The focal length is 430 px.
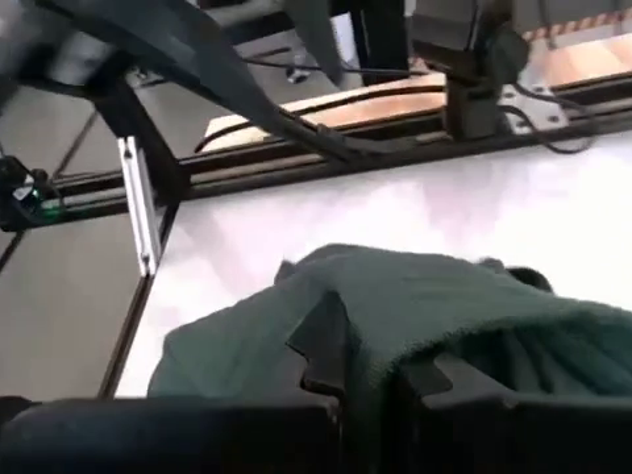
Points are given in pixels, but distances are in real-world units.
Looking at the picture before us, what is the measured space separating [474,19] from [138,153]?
1.137ft

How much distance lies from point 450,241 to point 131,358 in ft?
1.079

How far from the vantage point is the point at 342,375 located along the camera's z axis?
6.5cm

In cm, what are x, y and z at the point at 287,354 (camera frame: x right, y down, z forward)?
(-0.5, 2.0, 7.0)

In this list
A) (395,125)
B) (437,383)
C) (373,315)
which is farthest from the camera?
(395,125)

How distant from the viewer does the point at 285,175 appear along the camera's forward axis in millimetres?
520

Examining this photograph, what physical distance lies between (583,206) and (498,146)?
0.114 metres

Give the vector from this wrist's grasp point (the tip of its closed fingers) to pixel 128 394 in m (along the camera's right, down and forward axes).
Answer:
(-0.177, 0.123, 0.268)

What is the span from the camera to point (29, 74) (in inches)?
6.80

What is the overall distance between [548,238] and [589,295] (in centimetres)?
6.5

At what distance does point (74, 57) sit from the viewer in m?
0.173

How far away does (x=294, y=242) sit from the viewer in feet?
1.512

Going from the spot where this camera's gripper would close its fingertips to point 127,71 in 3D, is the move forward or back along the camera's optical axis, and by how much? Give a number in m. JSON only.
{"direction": "forward", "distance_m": 0.079}

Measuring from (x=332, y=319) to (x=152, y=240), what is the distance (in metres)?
0.432

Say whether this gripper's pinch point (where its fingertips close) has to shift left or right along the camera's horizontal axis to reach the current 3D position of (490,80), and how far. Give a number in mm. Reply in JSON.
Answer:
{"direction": "right", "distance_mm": 161}

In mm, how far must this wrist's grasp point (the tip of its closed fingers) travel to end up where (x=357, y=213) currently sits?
364

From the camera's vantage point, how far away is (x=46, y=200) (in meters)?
0.509

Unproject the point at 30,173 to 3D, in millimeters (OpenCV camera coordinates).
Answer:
(-348, -78, 508)

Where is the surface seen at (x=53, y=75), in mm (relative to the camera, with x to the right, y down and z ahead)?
(-111, -68, 176)

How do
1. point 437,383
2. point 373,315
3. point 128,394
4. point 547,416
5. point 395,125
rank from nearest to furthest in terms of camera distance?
point 547,416 < point 437,383 < point 373,315 < point 128,394 < point 395,125

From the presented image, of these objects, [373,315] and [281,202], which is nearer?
[373,315]

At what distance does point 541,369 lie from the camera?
0.114 metres

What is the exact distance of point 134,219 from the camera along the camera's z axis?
465 mm

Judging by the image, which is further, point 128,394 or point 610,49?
point 610,49

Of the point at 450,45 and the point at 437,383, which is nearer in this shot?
the point at 437,383

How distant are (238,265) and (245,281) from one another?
2.4 centimetres

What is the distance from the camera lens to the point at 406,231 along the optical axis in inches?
17.21
